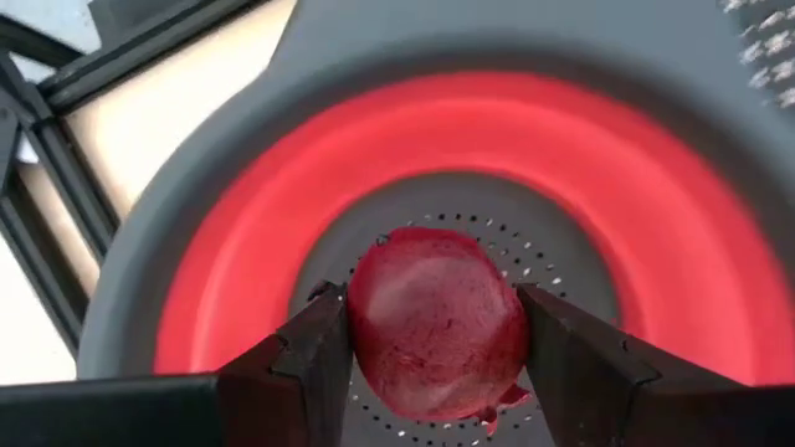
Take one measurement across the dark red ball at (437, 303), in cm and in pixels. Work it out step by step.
Actual size ≈ 4.2 cm
Endpoints: (435, 421), (439, 229)
Size in the image = √((439 - 435)² + (421 - 229)²) = 192 px
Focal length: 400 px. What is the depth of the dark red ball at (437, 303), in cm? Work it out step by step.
Distance = focal length × actual size / size in the image = 400 × 4.2 / 192 = 8.8 cm
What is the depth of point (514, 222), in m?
0.161
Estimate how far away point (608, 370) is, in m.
0.064
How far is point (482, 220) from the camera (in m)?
0.162
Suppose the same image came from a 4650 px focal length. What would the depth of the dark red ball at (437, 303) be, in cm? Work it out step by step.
Distance = focal length × actual size / size in the image = 4650 × 4.2 / 192 = 101.7 cm
